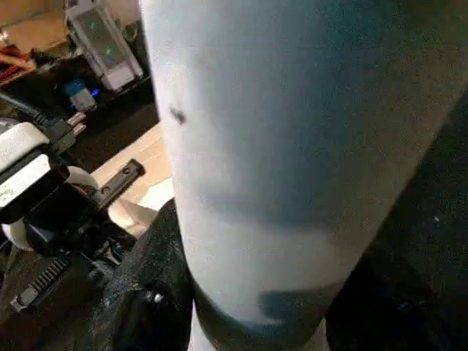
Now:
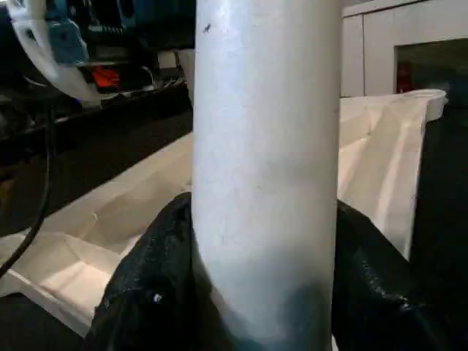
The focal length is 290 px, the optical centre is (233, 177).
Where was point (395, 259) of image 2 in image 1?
on the gripper
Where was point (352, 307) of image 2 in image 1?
on the gripper
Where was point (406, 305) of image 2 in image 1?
on the gripper
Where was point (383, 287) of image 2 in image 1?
on the gripper
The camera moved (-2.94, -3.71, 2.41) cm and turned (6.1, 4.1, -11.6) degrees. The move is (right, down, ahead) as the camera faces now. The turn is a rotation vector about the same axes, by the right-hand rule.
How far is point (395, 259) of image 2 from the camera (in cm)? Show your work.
Match in image 1: it moves with the camera, so can't triangulate
Depth ≈ 7.1 cm
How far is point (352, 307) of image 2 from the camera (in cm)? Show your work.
Match in image 1: it moves with the camera, so can't triangulate
Depth ≈ 7.0 cm
